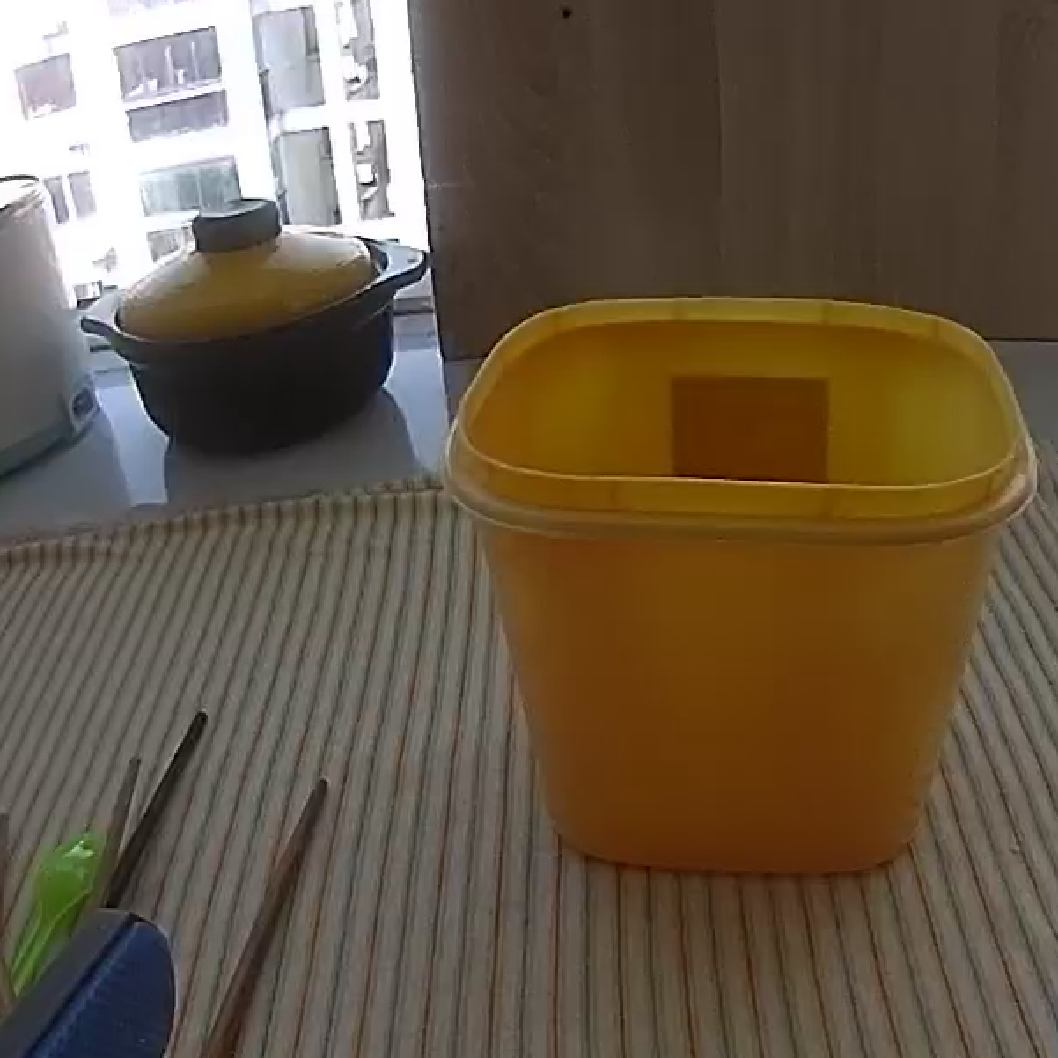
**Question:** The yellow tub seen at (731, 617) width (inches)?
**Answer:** Just about 4.7 in.

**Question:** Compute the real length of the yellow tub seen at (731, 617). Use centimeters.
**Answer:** Looks like 17.4 cm.

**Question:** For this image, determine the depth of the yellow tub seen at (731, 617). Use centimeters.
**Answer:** Looks like 25.1 cm.

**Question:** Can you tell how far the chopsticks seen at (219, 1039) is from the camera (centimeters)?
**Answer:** Close to 27.7 cm.

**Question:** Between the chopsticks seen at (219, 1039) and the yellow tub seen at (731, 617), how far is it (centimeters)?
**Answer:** Roughly 18.6 cm.

